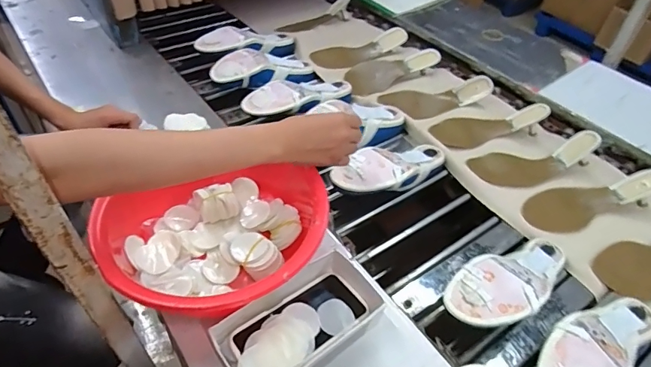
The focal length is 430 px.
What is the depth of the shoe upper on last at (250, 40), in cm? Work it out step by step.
Opposite edges: (194, 41), (295, 46)
Real size ~ 24.3 cm
Size in pixels = sqrt((295 - 194)**2 + (46 - 41)**2) = 101 px
Depth = focal length * real size / size in pixels = 430 * 24.3 / 101 = 103.5 cm
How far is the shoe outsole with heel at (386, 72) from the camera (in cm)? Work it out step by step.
Opposite edges: (344, 79), (441, 57)
Real size ~ 24.3 cm
Size in pixels = sqrt((441 - 344)**2 + (79 - 57)**2) = 99 px
Depth = focal length * real size / size in pixels = 430 * 24.3 / 99 = 105.5 cm
